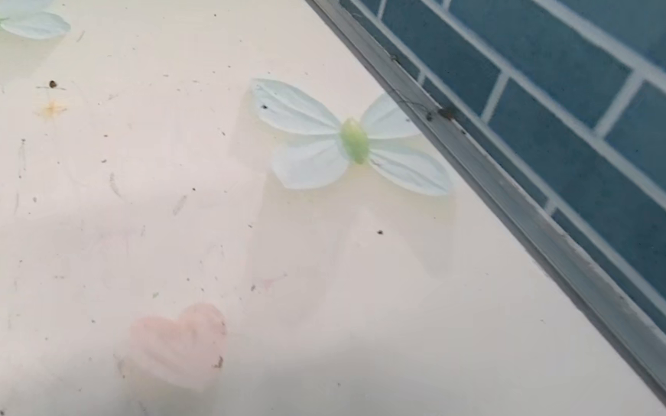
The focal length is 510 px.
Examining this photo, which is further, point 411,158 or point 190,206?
point 411,158

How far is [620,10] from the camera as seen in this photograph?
28.2 centimetres

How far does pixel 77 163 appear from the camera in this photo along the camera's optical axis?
0.231 m

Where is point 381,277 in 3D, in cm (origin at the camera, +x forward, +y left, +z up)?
(23.0, -1.7, -2.7)

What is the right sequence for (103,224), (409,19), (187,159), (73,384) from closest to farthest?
(73,384), (103,224), (187,159), (409,19)

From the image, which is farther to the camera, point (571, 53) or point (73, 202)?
point (571, 53)

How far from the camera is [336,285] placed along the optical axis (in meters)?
0.222

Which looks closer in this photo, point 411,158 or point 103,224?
point 103,224

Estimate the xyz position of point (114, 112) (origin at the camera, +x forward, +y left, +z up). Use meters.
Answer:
(0.260, 0.118, 0.048)

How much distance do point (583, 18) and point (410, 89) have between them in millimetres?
98

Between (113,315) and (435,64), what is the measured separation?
0.936 feet

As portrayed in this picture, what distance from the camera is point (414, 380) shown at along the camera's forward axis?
0.203m

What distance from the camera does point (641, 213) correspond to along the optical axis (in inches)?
11.78

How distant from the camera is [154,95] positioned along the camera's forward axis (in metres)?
0.276

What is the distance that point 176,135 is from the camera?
0.258 m

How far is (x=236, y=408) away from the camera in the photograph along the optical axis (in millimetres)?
178

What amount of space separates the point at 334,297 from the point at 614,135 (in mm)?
170

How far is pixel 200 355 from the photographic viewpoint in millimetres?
187

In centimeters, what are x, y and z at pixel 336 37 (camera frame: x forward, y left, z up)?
(34.4, 0.1, 10.2)

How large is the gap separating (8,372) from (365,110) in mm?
216

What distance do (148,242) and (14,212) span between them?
64 mm

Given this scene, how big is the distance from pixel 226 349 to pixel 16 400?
7.6 cm

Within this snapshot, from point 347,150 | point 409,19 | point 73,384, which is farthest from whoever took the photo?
point 409,19
